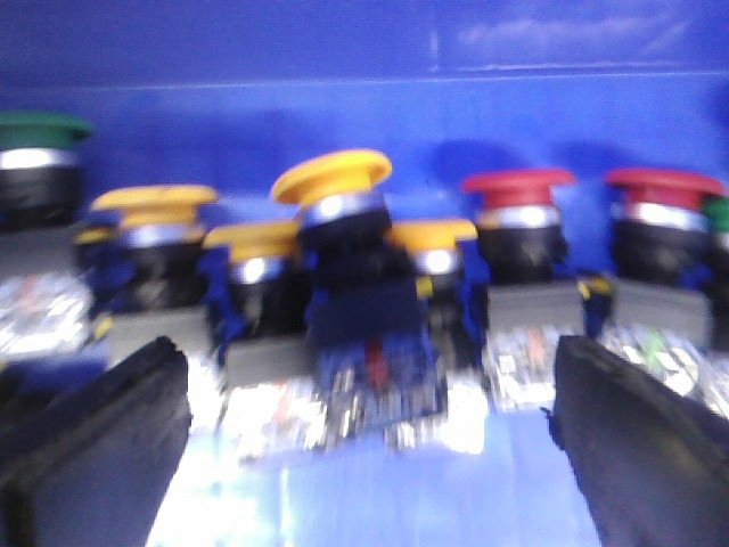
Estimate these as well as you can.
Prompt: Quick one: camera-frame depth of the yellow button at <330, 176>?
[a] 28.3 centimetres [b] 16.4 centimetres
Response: b

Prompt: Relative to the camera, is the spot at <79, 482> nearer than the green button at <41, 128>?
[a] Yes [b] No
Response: a

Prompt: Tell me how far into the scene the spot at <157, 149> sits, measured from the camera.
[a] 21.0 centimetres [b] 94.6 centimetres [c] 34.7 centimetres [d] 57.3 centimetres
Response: a

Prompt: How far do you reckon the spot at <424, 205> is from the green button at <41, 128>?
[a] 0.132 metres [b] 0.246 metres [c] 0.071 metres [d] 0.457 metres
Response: a

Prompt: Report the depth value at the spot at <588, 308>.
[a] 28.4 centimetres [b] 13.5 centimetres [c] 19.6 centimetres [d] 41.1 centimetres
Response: c

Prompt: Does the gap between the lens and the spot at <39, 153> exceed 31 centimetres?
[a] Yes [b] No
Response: b

